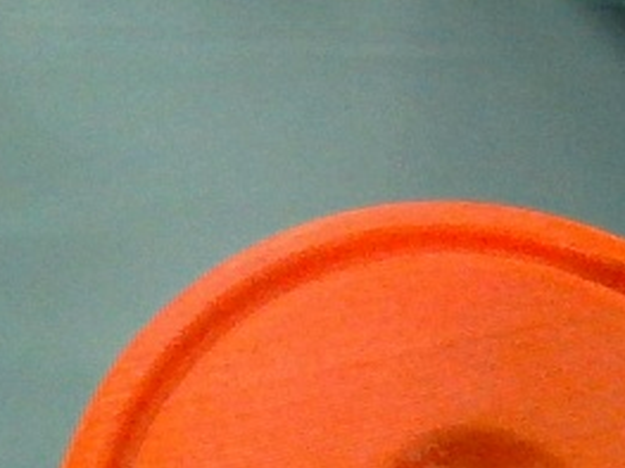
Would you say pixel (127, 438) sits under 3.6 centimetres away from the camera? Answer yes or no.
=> No
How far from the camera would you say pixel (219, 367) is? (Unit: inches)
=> Depth: 2.7 inches.
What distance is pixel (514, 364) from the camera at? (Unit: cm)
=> I'd estimate 6.9 centimetres.
